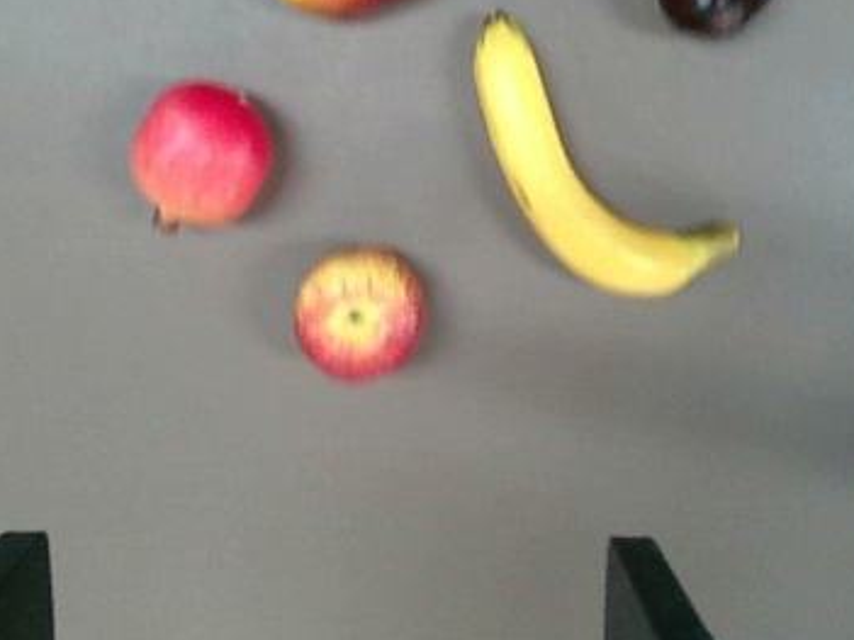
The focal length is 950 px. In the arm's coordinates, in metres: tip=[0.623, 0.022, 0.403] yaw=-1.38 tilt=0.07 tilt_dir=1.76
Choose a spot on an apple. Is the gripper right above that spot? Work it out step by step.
Apple: pixel (361, 305)
Going straight down, the gripper lands at: (413, 285)
Error right in the image ≈ -0.027 m
Error up in the image ≈ -0.009 m
Image right, in the arm's axes = (cos(yaw), sin(yaw)) = (cos(-1.38), sin(-1.38)) = (0.190, -0.982)
Image up, in the arm's axes = (-sin(yaw), cos(yaw)) = (0.982, 0.190)
Move = error right · image right + error up · image up = -0.027 · (0.190, -0.982) + (-0.009) · (0.982, 0.190) = (-0.014, 0.025) m
New position = tip + move = (0.623, 0.022) + (-0.014, 0.025) = (0.609, 0.047) m
Distance to move = √((-0.014)² + 0.025²) = 0.029 m
Lined up (within 0.02 m)? 0.029 ≥ 0.02, so no
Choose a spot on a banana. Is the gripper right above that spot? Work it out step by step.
Banana: pixel (614, 254)
Going straight down, the gripper lands at: (413, 285)
Error right in the image ≈ 0.112 m
Error up in the image ≈ 0.014 m
Image right, in the arm's axes = (cos(yaw), sin(yaw)) = (cos(-1.38), sin(-1.38)) = (0.190, -0.982)
Image up, in the arm's axes = (-sin(yaw), cos(yaw)) = (0.982, 0.190)
Move = error right · image right + error up · image up = 0.112 · (0.190, -0.982) + 0.014 · (0.982, 0.190) = (0.035, -0.107) m
New position = tip + move = (0.623, 0.022) + (0.035, -0.107) = (0.658, -0.085) m
Distance to move = √(0.035² + (-0.107)²) = 0.113 m
Lined up (within 0.02 m)? 0.113 ≥ 0.02, so no
